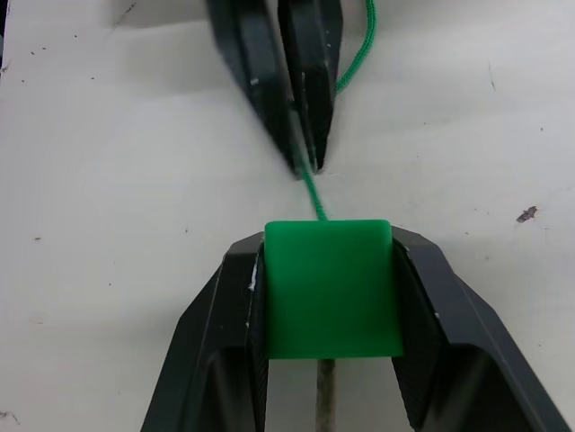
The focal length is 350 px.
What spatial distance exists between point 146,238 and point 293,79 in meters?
0.063

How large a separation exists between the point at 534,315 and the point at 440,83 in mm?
75

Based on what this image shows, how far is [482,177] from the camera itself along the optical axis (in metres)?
0.104

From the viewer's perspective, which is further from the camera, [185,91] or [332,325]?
[185,91]

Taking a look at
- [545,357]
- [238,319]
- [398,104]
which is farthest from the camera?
[398,104]

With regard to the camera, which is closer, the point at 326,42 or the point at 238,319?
the point at 238,319

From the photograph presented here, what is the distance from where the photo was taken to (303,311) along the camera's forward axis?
0.247 feet

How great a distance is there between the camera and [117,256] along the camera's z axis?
103mm

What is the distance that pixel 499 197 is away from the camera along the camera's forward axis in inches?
4.03

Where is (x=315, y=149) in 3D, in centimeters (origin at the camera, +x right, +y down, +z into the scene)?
(0.8, -1.9, 10.3)

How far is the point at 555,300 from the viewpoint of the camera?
93mm

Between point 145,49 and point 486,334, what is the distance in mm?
132

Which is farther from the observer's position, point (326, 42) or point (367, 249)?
point (326, 42)

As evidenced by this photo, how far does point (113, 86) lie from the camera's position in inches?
4.72

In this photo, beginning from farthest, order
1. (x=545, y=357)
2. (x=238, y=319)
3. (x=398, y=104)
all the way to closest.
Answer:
(x=398, y=104) → (x=545, y=357) → (x=238, y=319)

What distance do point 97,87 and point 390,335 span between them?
0.396 ft

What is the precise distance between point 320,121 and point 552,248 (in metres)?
0.074

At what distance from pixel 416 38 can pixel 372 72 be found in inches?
0.84

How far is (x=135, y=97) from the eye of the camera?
11.8 centimetres

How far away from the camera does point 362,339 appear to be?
73 millimetres

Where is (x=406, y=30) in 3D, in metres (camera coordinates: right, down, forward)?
(0.041, -0.063, 0.121)

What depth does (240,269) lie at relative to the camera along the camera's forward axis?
0.236ft

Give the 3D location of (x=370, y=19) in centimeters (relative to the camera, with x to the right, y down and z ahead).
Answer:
(2.9, -6.8, 12.2)
